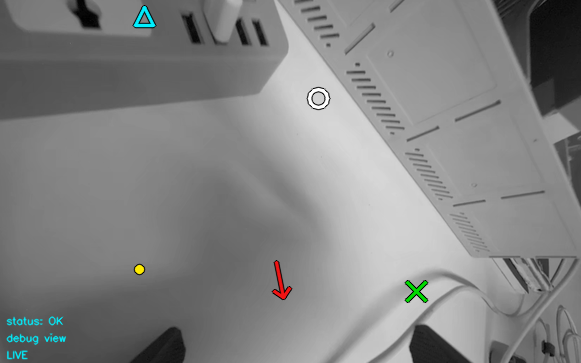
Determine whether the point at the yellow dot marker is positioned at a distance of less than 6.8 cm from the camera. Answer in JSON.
{"result": false}

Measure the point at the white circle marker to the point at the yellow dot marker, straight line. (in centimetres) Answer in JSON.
{"result_cm": 13.9}

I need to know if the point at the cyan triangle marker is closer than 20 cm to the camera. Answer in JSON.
{"result": true}

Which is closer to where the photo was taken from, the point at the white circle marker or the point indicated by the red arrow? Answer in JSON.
{"result": "point indicated by the red arrow"}

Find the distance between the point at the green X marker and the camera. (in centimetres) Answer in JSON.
{"result_cm": 18.7}

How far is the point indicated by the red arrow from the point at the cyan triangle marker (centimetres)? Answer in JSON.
{"result_cm": 12.6}

